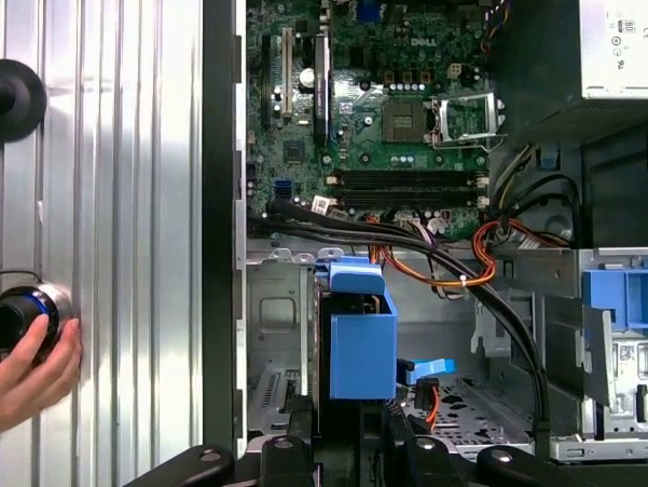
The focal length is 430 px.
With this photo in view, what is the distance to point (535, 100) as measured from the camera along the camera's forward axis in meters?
0.356

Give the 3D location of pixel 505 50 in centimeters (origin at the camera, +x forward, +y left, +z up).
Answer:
(40.8, -17.5, 18.7)

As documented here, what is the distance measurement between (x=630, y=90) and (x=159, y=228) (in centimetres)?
42.0

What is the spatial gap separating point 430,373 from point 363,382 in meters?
0.156

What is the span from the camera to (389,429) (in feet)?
0.400

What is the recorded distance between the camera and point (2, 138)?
42.9 cm

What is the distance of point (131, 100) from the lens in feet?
1.435

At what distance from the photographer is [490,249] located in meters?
0.419

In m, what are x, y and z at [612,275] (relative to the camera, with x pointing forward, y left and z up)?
(0.279, -0.191, -0.021)

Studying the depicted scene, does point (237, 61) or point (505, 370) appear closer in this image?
point (237, 61)

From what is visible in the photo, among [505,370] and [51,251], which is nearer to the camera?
[505,370]

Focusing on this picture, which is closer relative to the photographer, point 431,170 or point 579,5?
point 579,5

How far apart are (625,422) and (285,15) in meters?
0.453

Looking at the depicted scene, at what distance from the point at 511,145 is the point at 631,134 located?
0.326ft

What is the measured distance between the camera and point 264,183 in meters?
0.425

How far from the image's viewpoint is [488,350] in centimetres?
38.9

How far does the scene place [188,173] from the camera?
43.9 cm

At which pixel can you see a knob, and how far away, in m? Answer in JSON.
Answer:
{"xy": [12, 318], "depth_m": 0.387}
